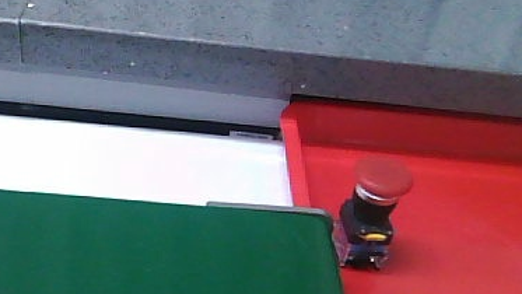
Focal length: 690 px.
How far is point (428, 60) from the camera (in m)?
0.540
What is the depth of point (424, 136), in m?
0.582
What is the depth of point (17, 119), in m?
0.600
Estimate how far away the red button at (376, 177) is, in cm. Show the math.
True size ≈ 3.5 cm
Edges: (357, 177), (412, 177)
Apparent size = 412 - 357 = 55 px
Distance = focal length × true size / apparent size = 690 × 3.5 / 55 = 43.9 cm
